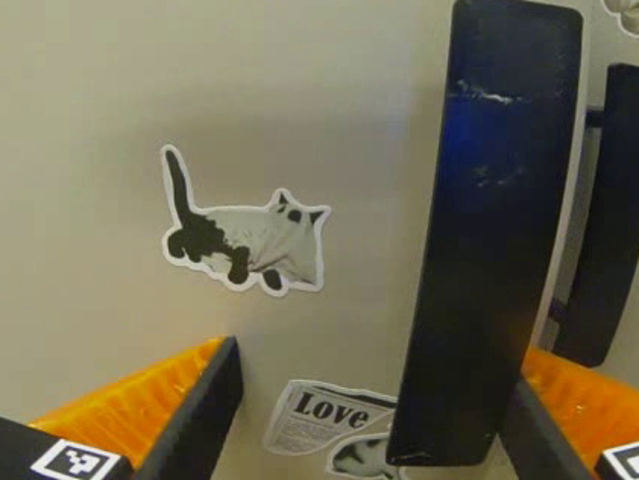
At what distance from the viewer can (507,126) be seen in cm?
9.3

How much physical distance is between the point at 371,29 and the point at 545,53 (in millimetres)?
50

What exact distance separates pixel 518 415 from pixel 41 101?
167 millimetres

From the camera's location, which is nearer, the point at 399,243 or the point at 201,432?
the point at 201,432

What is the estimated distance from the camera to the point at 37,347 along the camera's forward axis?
0.163 metres

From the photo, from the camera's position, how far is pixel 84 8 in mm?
114

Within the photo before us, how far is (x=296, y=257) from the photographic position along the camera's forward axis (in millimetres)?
142

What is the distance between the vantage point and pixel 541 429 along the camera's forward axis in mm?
96

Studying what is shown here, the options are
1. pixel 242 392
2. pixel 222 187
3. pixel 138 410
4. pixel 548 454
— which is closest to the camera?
pixel 548 454

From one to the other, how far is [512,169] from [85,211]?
122mm

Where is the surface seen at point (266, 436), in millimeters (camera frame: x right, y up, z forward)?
(-21, -86, 172)

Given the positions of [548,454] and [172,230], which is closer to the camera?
[548,454]

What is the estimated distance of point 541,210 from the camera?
9.8 cm

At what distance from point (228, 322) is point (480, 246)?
85 millimetres

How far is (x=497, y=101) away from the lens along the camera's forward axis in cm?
9.1

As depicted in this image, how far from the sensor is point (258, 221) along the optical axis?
138 millimetres

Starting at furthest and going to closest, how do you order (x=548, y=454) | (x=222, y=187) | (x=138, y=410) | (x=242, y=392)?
(x=242, y=392) → (x=222, y=187) → (x=138, y=410) → (x=548, y=454)

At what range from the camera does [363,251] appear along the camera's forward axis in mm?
140

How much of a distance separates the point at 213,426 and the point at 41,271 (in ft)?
0.267

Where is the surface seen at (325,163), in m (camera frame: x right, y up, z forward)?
(0.002, 0.024, 0.131)

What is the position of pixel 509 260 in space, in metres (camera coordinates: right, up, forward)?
(0.042, -0.007, 0.104)

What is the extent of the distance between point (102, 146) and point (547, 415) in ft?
0.472
